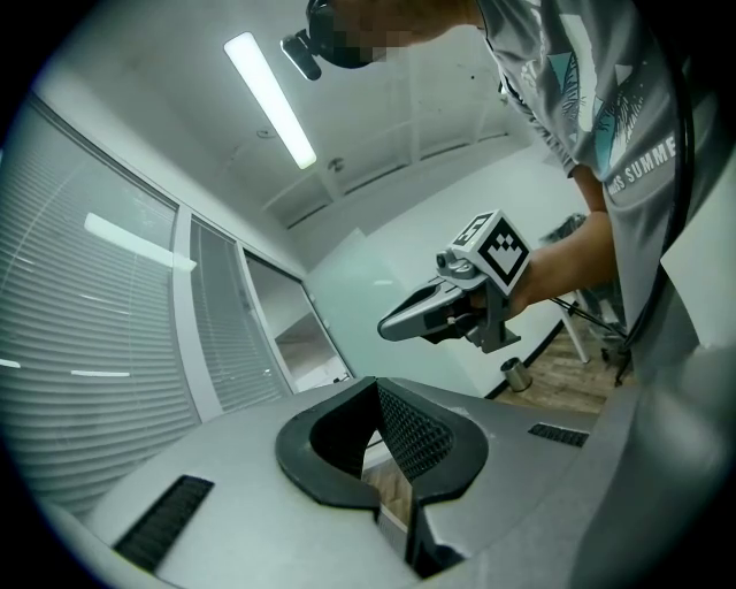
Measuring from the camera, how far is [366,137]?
2043mm

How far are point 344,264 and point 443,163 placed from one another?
6.638ft

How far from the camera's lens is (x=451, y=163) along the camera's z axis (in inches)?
75.49

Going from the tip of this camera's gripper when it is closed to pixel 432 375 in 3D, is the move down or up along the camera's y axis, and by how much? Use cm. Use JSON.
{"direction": "down", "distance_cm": 54.2}

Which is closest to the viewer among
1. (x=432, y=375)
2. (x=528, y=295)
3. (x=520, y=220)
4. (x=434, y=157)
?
(x=528, y=295)

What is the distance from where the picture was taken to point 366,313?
52.60 inches

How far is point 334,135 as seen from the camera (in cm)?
185.5

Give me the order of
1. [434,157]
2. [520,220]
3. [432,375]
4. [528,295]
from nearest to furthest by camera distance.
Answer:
[528,295]
[432,375]
[520,220]
[434,157]

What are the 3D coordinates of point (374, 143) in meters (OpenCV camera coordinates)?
(0.072, -2.256, 2.119)

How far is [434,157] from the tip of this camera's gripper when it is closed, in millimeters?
2940

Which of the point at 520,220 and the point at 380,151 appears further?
the point at 380,151

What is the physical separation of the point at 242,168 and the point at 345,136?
4.816 ft

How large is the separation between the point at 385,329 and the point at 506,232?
0.17 m

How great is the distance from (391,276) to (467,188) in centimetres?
161.3

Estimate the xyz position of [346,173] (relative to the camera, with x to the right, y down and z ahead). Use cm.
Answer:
(-34.5, -182.6, 230.7)

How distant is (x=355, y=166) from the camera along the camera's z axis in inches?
89.90

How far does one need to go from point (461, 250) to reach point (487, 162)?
9.208 feet

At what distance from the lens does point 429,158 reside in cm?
205.3

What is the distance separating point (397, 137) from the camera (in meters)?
2.15

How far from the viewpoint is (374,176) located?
7.433 ft

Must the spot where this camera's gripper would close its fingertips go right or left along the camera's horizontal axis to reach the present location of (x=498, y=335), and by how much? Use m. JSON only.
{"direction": "right", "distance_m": 0.157}

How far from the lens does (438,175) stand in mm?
1927

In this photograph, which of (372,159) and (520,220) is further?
(372,159)

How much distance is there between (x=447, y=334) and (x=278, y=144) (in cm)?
273.0

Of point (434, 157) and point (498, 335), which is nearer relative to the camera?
point (498, 335)

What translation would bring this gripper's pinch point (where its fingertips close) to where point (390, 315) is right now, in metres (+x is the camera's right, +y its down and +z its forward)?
(0.019, -0.025, 0.112)

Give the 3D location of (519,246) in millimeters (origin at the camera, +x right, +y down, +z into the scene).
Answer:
(158, -50, 147)
